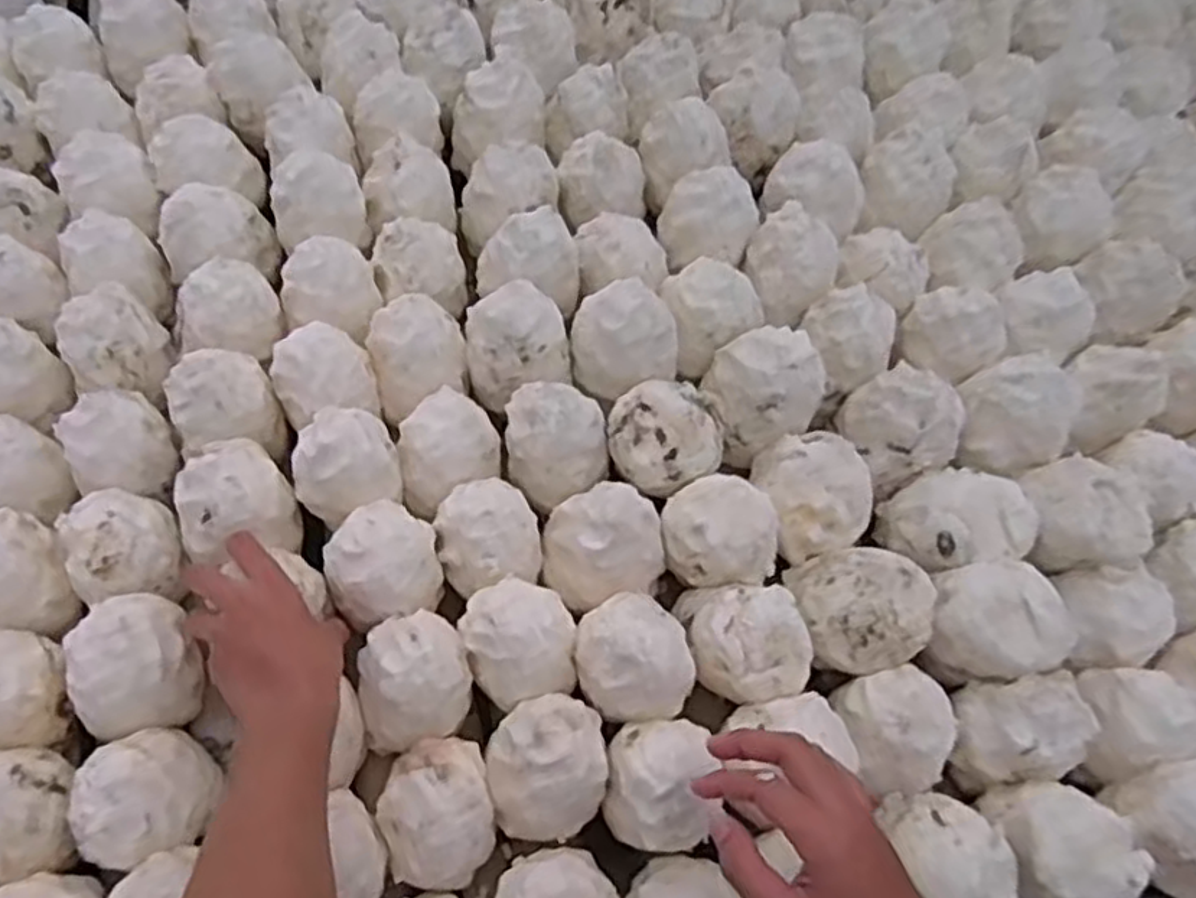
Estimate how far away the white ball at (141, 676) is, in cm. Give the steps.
Endpoints: (129, 593), (129, 735)
True size ≈ 10.2 cm
Size in pixels = 735 − 593 = 142 px
Focal length ≈ 890 px
Depth = focal length × true size ÷ size in pixels = 890 × 10.2 ÷ 142 = 63.9 cm
